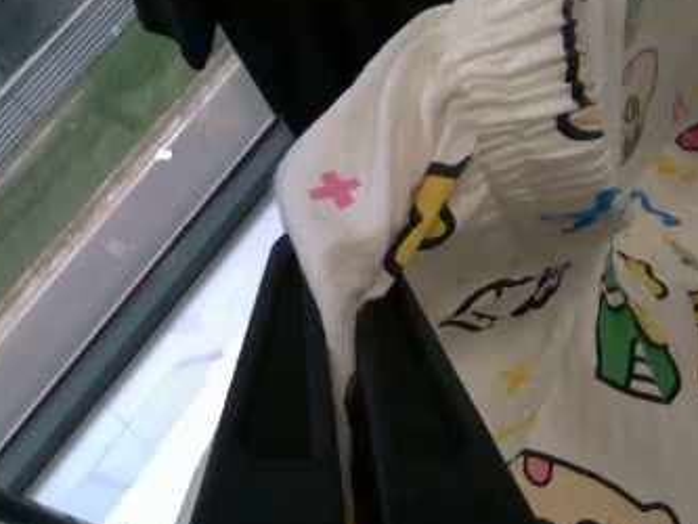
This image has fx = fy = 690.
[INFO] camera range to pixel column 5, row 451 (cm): 177.0
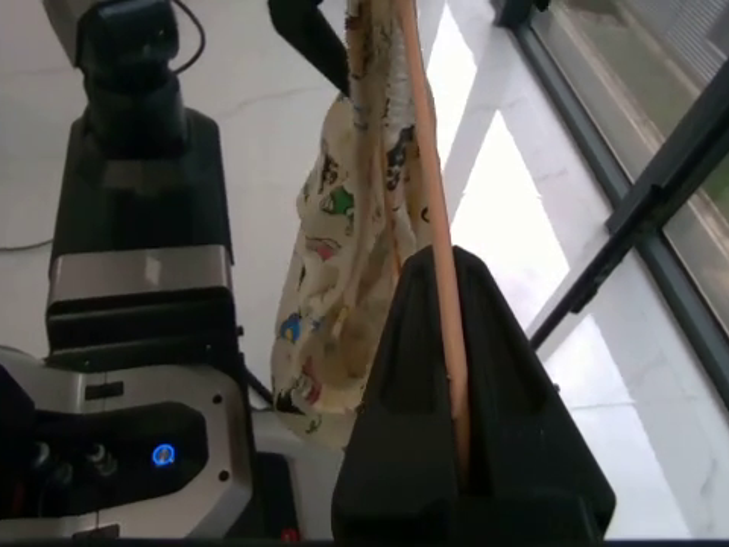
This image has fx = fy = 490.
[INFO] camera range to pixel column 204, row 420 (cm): 38.5
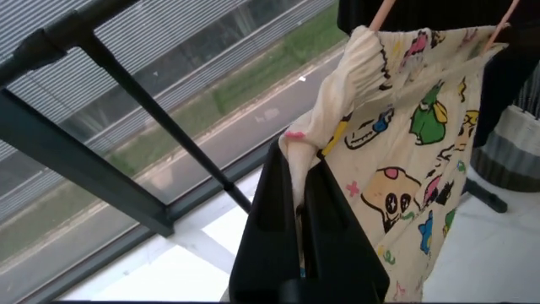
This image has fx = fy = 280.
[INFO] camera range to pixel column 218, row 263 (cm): 150.0
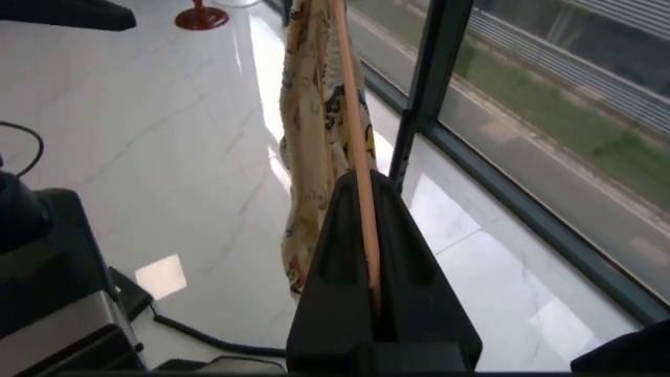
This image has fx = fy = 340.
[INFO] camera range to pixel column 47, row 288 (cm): 38.3
